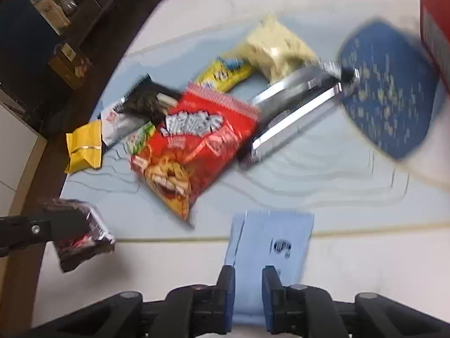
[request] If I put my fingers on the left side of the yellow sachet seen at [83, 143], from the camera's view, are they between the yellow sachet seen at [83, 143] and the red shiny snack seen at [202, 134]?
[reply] no
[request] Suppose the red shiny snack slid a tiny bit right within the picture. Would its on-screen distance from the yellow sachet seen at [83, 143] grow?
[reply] yes
